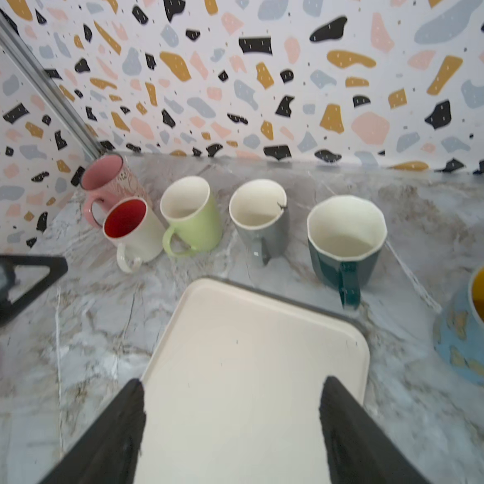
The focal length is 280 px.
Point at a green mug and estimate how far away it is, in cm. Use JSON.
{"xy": [190, 192], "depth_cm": 45.6}
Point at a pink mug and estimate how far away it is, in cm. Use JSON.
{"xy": [110, 184], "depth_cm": 47.8}
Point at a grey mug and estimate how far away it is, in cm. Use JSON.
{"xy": [259, 201], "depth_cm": 41.5}
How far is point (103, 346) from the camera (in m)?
0.444
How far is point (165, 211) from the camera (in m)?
0.427
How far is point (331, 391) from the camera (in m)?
0.087
